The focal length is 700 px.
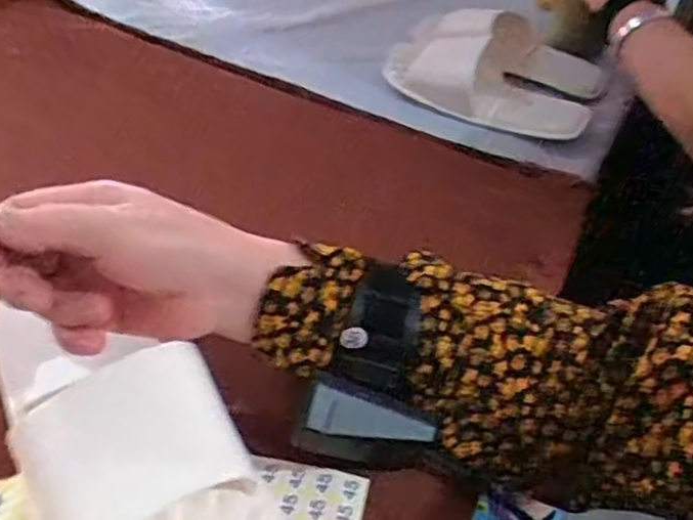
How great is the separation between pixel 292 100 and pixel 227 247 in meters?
0.307

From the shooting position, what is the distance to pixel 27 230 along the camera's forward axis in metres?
0.313

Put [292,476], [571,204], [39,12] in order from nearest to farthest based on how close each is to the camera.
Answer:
[292,476], [571,204], [39,12]

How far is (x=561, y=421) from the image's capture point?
35.2 cm

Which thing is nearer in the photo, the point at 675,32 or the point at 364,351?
the point at 364,351

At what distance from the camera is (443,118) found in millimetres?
775

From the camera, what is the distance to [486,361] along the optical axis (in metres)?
0.353

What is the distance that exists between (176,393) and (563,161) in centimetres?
53.2

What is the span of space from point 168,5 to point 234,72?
0.345 meters

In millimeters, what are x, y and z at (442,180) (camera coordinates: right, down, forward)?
(82, -68, 598)

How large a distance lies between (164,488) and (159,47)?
1.473 ft

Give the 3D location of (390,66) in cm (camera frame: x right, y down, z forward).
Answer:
(5.1, -22.6, 81.5)

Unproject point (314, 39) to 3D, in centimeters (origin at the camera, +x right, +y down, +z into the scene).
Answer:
(-3.9, -27.1, 86.2)

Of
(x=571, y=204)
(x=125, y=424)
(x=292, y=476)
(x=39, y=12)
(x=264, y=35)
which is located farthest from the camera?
(x=264, y=35)

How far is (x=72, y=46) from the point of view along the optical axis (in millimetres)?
649

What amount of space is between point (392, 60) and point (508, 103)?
0.489 feet

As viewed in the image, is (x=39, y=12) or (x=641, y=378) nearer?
(x=641, y=378)

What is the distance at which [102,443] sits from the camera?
1.051 feet

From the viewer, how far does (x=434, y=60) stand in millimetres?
780

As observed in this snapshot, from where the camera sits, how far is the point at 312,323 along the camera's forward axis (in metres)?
0.342

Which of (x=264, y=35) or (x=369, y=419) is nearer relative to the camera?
(x=369, y=419)

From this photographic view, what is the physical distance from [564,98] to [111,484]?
2.142 ft

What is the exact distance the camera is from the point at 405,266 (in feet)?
1.242
